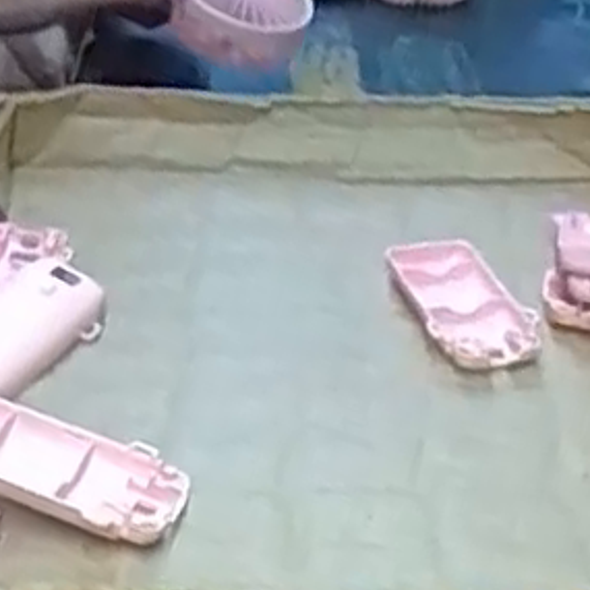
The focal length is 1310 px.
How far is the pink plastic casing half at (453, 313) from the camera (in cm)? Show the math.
Edge pixels: (403, 244), (519, 365)
True span ≈ 7.9 cm
Span in the image = √((519 - 403)² + (365 - 244)²) = 168 px
Depth = focal length × true span / span in the image = 1310 × 7.9 / 168 = 61.6 cm
